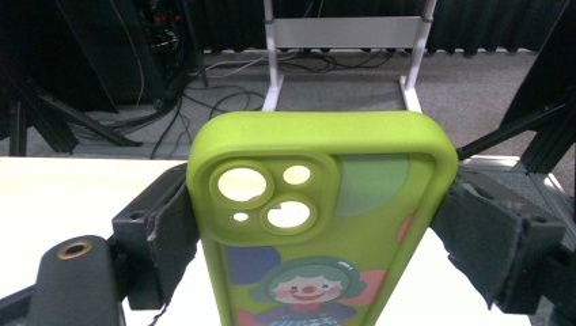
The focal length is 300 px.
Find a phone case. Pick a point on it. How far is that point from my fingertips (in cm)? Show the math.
Where the fingertips would meet: at (310, 179), depth ≈ 11.2 cm
Phone case: at (318, 186), depth ≈ 7.9 cm
Forward = object depth − fingertip depth = 7.9 − 11.2 = -3.3 cm
Right of the fingertips ≈ -0.1 cm
Down from the fingertips ≈ 0.0 cm
Total distance = √(forward² + right² + down²) = √((-3.3)² + (-0.1)² + 0.0²) = 3.3 cm
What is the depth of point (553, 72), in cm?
99.9
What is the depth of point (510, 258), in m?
0.065
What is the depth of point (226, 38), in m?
2.008
